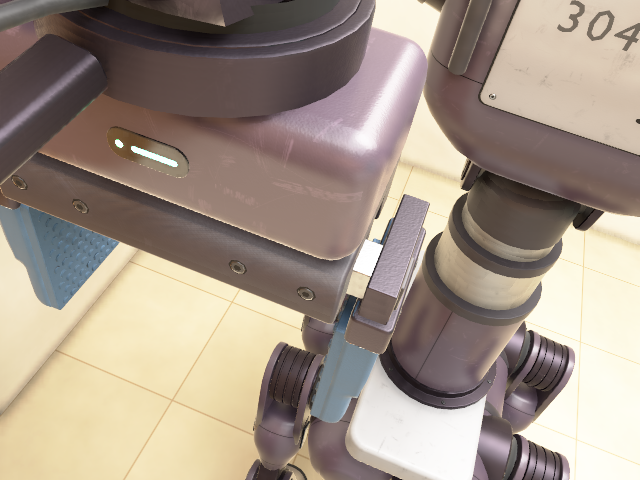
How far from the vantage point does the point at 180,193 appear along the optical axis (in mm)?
126

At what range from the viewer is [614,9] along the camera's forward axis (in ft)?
1.301

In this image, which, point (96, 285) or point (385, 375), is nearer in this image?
point (385, 375)

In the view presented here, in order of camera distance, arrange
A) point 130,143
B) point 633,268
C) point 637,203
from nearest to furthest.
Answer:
point 130,143 → point 637,203 → point 633,268

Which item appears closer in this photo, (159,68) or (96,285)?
(159,68)

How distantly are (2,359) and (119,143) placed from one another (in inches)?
53.85

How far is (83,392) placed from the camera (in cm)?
142.2

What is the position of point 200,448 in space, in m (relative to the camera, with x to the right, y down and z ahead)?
(-0.286, 0.499, 1.373)

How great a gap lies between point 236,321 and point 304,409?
2.386 feet

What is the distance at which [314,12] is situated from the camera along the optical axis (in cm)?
10.6

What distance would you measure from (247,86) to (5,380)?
57.33 inches

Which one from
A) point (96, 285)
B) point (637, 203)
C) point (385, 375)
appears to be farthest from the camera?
point (96, 285)

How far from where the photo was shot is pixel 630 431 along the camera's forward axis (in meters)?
1.585

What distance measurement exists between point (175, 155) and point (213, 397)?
4.699 ft

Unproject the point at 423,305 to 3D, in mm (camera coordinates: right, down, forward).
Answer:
(143, 90, 789)

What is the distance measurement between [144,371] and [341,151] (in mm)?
1496

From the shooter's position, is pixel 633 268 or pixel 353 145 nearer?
pixel 353 145

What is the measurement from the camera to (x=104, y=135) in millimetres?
122

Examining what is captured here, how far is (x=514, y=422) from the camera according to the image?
1.082 m

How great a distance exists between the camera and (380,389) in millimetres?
878

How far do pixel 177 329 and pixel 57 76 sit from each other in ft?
5.110

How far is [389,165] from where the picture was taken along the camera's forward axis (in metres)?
0.122

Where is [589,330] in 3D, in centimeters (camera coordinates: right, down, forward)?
(85.1, 28.6, 181.0)
